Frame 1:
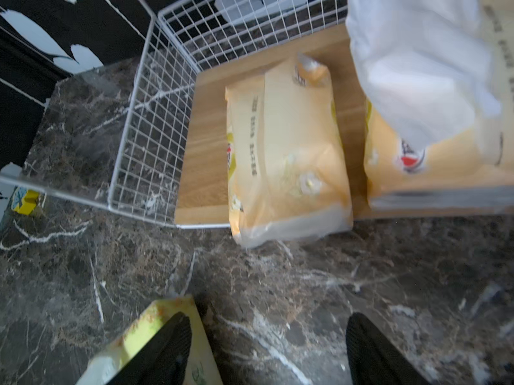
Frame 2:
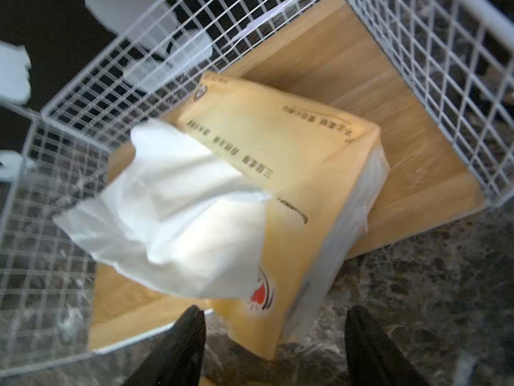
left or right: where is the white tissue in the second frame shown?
Left.

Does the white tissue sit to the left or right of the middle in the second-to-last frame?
Right.

